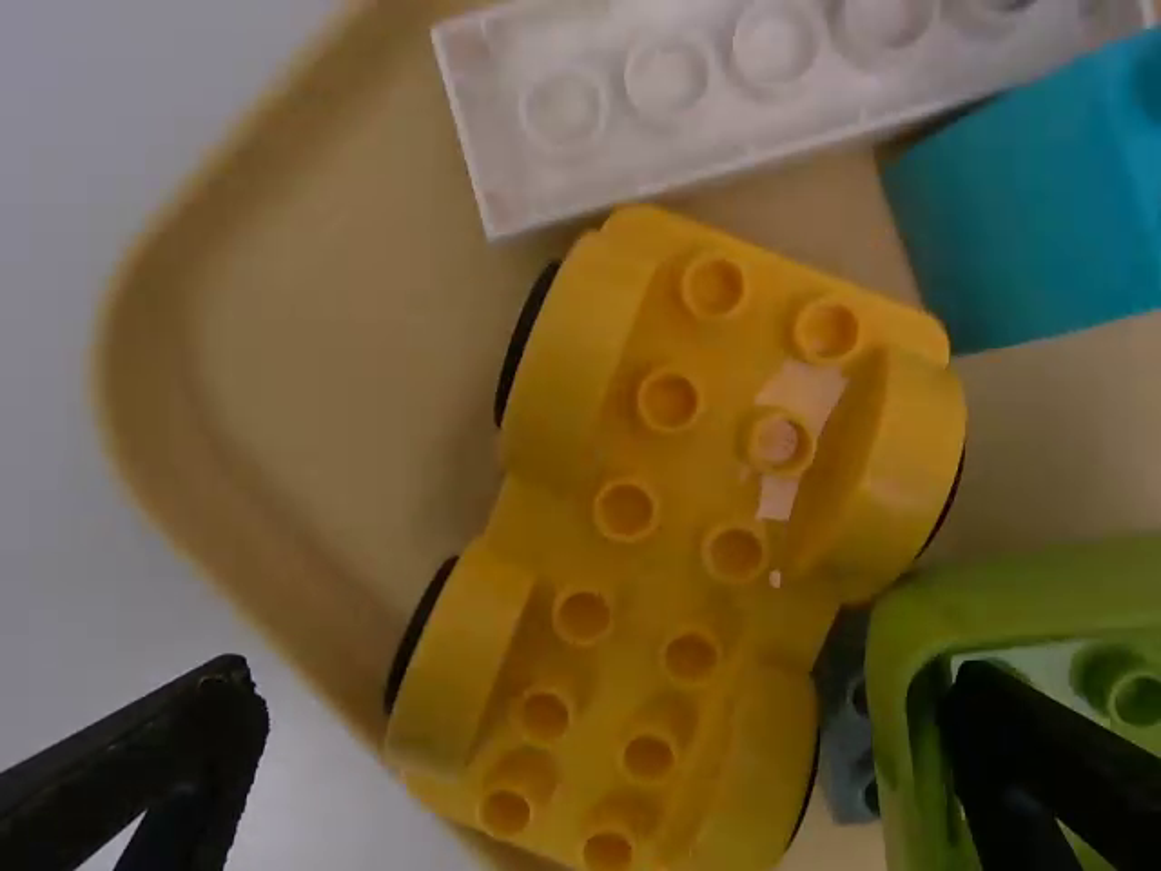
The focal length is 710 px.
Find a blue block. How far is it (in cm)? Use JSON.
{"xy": [1027, 207], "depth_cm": 9.5}
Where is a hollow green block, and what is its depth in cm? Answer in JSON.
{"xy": [900, 726], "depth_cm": 8.4}
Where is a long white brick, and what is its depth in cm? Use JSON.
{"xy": [779, 80], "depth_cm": 10.5}
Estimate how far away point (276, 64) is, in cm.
11.9
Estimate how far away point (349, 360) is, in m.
0.12
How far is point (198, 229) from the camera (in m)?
0.12
